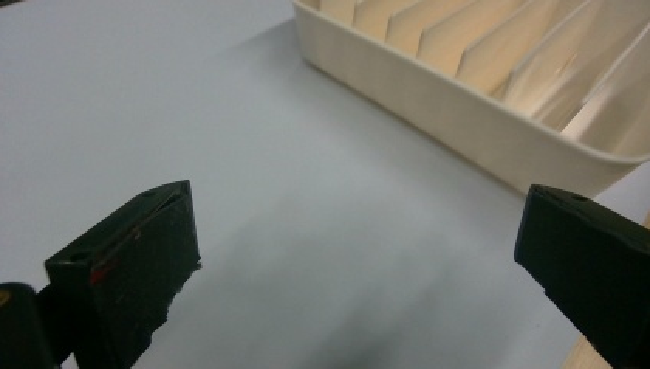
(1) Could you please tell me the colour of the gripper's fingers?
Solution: Black or very dark
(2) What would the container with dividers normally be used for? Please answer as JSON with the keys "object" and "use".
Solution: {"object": "container with dividers", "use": "holding and separating items in its slots"}
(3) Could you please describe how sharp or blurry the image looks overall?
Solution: Slightly soft and grainy
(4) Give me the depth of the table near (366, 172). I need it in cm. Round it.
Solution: 20 centimetres
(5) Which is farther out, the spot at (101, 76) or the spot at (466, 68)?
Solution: The spot at (101, 76)
